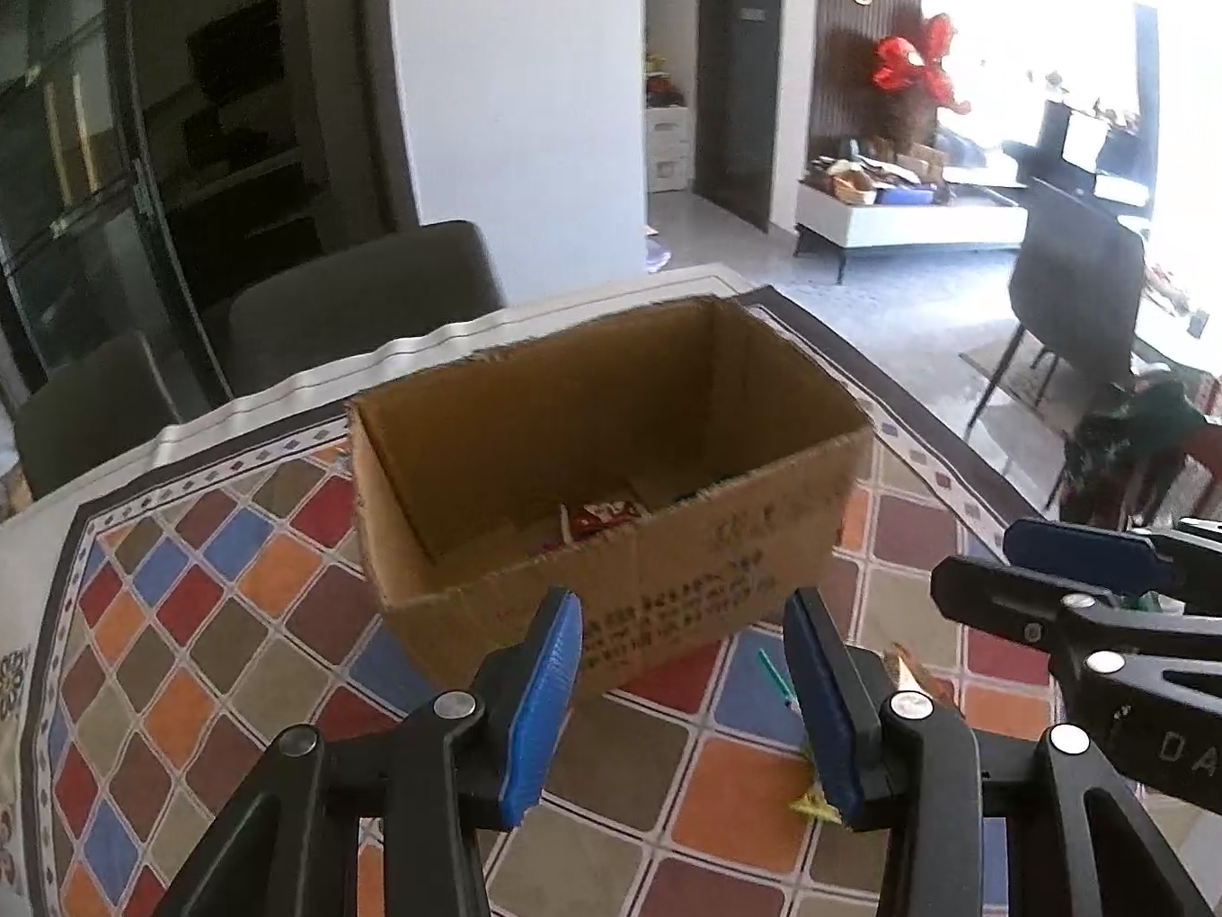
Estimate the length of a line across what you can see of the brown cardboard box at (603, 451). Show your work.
Actual span ≈ 19.5 cm
Edges: (565, 330), (669, 659)
Apparent span = √((669 - 565)² + (659 - 330)²) = 345 px
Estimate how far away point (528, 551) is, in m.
0.36
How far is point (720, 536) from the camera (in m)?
0.24
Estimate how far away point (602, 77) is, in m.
1.12
